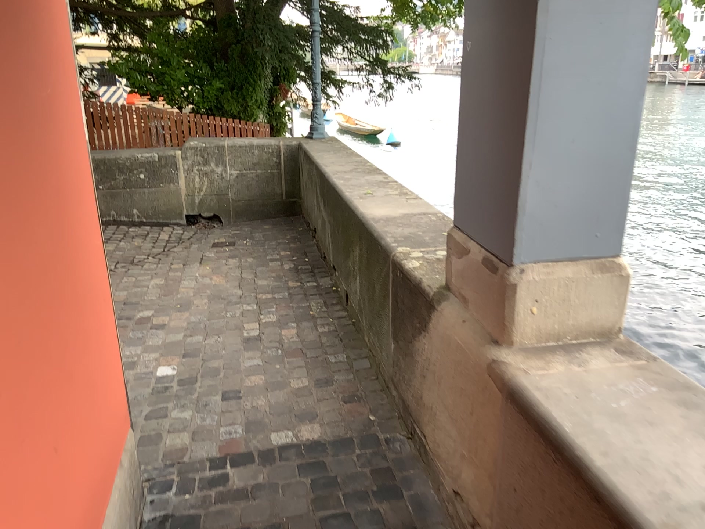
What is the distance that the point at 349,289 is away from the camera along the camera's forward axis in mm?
3506

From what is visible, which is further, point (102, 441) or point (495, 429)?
point (102, 441)

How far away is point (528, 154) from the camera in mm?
1408

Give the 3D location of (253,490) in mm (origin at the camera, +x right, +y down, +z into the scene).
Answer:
(-323, 780, 2035)

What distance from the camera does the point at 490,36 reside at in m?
1.53

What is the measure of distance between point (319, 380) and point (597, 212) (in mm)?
1645

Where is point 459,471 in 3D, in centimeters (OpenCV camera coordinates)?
(35, 63, 180)

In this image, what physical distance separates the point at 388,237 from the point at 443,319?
79cm

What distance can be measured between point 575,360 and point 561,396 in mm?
202

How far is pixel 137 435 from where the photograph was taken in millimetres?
2275

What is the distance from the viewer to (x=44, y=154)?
127cm

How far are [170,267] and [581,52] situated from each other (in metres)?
3.81

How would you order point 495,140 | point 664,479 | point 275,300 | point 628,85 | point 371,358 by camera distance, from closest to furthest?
1. point 664,479
2. point 628,85
3. point 495,140
4. point 371,358
5. point 275,300

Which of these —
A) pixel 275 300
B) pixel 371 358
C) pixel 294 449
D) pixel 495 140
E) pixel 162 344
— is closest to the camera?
pixel 495 140

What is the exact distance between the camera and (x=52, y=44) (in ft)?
4.54

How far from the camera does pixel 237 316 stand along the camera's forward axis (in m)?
3.56

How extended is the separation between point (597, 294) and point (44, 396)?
1.33 m

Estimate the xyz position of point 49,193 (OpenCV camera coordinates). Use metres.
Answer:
(-0.65, -0.16, 1.28)

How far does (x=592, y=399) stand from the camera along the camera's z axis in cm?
130

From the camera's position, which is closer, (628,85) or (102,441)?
(628,85)

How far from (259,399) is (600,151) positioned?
1782mm

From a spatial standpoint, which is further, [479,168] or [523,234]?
[479,168]

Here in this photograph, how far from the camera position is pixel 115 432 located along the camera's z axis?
5.67 ft
